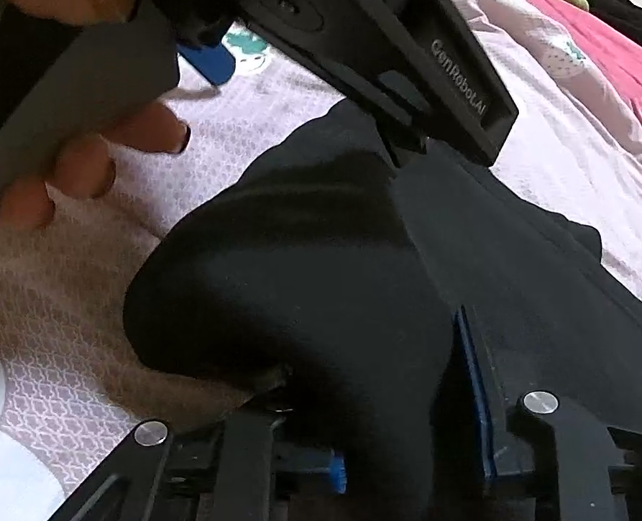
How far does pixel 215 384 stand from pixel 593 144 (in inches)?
17.75

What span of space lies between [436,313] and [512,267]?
0.11 metres

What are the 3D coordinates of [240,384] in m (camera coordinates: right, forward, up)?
(-0.024, 0.122, -0.035)

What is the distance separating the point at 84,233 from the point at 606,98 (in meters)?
0.62

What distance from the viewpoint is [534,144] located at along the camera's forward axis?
1.098 ft

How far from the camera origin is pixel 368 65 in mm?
90

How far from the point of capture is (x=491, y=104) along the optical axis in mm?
100

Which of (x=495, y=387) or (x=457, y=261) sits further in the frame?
(x=457, y=261)

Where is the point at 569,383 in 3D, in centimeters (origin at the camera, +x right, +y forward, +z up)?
(9.9, 15.6, -5.4)

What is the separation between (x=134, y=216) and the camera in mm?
149

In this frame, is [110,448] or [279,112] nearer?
[110,448]

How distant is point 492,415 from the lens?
0.238 feet

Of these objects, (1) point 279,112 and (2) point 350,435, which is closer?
(2) point 350,435

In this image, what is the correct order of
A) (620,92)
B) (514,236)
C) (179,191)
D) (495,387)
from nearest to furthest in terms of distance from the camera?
(495,387) → (179,191) → (514,236) → (620,92)

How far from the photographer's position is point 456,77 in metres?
0.09

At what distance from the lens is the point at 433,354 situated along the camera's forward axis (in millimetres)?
99

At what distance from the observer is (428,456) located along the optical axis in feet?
0.29

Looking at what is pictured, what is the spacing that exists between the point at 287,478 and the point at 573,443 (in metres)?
0.05

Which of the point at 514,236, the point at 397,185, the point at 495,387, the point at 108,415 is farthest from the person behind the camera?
the point at 514,236

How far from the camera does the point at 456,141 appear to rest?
0.353ft

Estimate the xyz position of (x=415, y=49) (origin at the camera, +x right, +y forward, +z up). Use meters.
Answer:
(0.017, 0.077, 0.041)

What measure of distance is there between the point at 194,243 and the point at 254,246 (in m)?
0.02

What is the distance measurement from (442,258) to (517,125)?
0.779 ft
